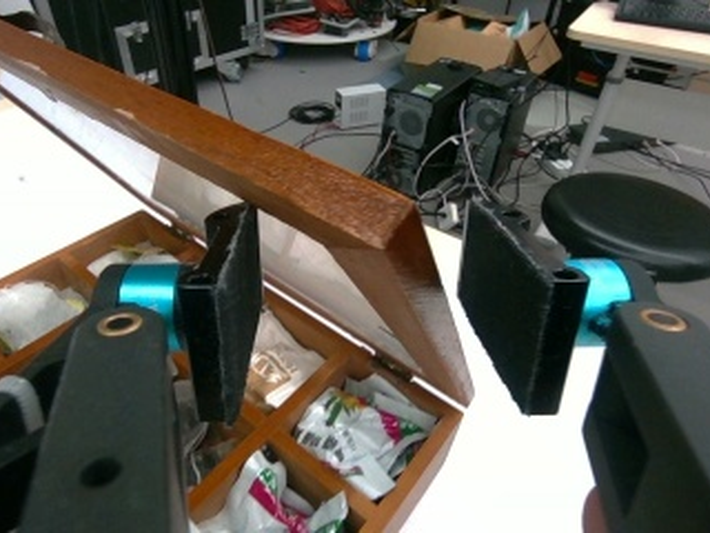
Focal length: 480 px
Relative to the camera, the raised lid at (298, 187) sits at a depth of 99 millimeters.
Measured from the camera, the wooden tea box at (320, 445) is 213 millimeters away.
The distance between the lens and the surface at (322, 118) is 2132 millimeters.
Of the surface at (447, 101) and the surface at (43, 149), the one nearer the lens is the surface at (43, 149).
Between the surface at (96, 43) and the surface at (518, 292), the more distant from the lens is the surface at (96, 43).
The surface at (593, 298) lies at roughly 84 millimeters from the camera.
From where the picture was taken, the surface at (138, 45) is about 1851 millimeters away.
